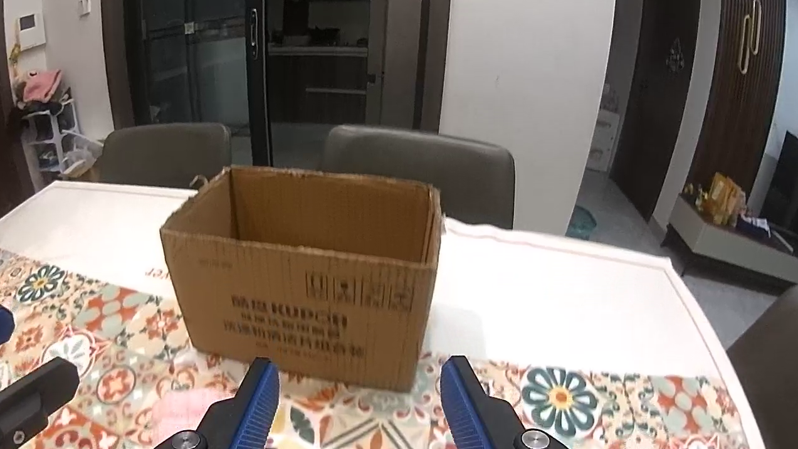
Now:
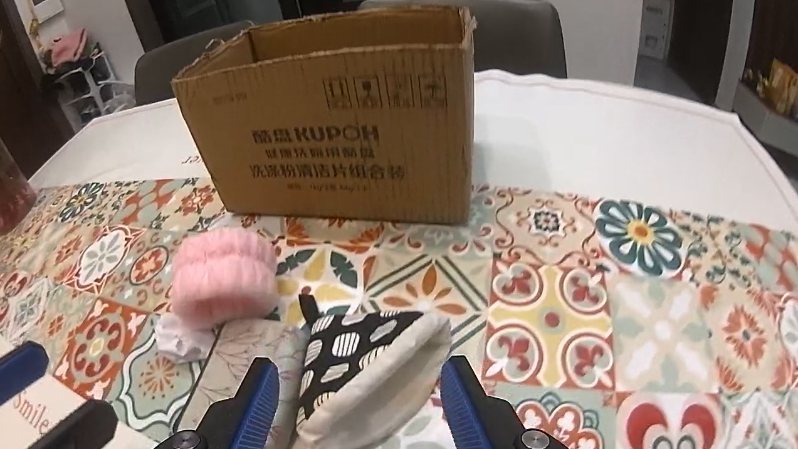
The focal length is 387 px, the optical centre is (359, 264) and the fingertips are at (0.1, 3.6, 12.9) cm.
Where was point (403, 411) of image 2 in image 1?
out of view
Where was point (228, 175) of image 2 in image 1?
[201, 321]
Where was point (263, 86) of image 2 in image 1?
[250, 264]
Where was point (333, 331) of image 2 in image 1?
out of view
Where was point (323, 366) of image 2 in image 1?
out of view
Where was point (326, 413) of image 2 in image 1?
out of view
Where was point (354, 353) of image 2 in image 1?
out of view
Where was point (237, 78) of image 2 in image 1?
[226, 249]
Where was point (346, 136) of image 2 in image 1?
[318, 319]
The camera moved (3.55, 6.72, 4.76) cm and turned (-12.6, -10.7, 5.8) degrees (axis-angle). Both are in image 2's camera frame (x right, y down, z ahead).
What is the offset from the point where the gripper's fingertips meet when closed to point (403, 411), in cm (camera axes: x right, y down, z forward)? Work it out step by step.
In image 1: out of view, so can't triangulate
Depth ≈ 21.1 cm
Right of the camera ≈ 2.6 cm
Down from the camera ≈ 8.5 cm
Offset = (right, down, depth) - fingertips = (2.6, 8.5, 21.1) - (0.1, 3.6, 12.9) = (2.5, 4.9, 8.2) cm
Would closing now pinch that exact spot? no
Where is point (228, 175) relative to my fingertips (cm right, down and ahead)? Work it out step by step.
In image 1: (201, 321)
Lens distortion: too large to triangulate
Depth ≈ 32.7 cm
Right of the camera ≈ -11.7 cm
Down from the camera ≈ -8.0 cm
Offset = (right, down, depth) - fingertips = (-11.7, -8.0, 32.7) - (0.1, 3.6, 12.9) = (-11.8, -11.6, 19.8) cm
Would closing now pinch that exact spot? no
